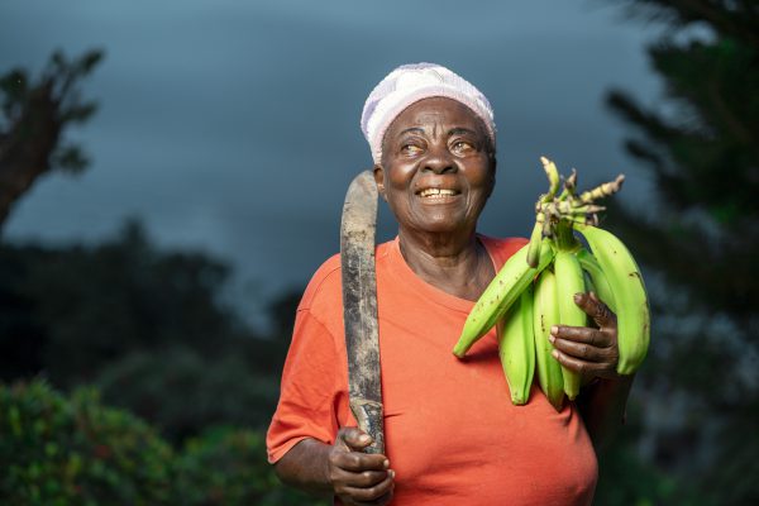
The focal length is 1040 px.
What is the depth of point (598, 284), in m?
2.791
